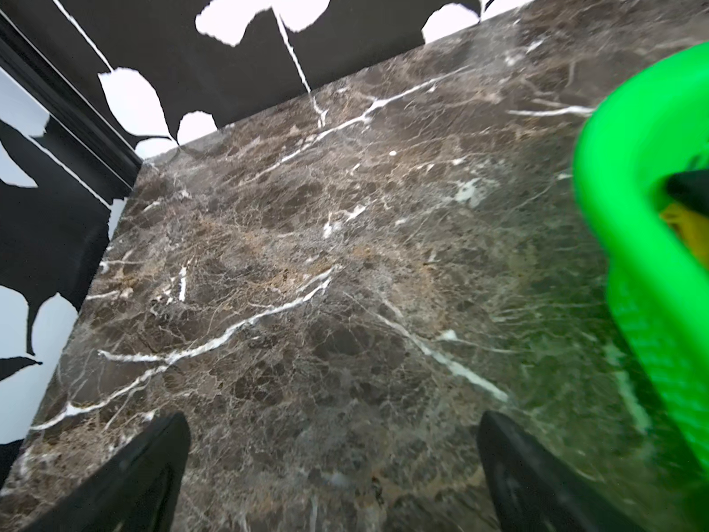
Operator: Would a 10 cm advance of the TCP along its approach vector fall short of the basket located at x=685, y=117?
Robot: No.
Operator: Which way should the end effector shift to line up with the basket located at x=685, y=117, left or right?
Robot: right
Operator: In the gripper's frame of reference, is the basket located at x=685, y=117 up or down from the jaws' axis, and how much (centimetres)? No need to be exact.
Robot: 8 up
